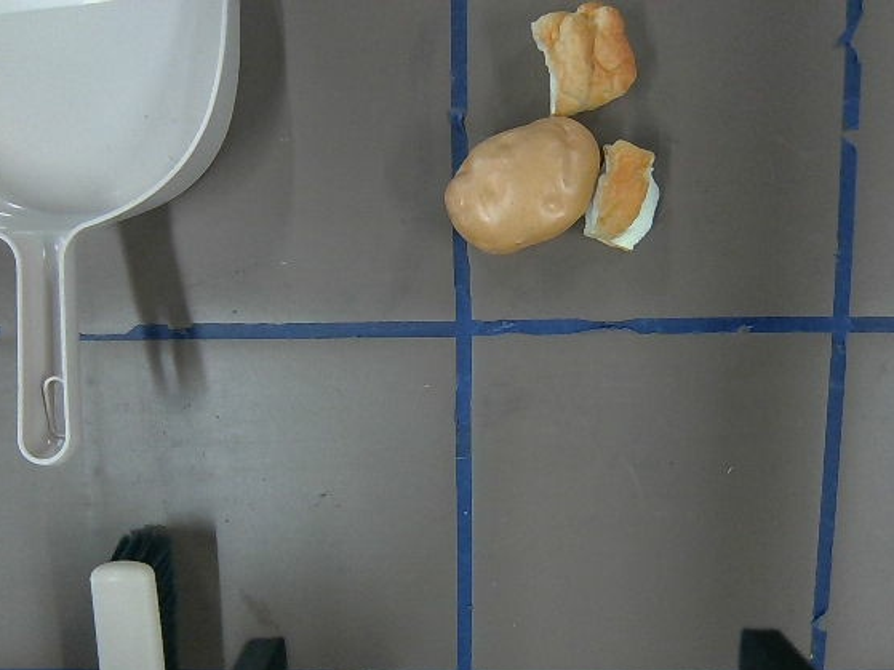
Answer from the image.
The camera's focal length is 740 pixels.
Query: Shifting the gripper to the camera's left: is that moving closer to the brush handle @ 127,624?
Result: Yes
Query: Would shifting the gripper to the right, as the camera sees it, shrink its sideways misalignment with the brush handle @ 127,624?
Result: No
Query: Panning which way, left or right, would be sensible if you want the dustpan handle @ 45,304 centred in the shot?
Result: Left
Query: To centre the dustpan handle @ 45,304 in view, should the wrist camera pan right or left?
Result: Left
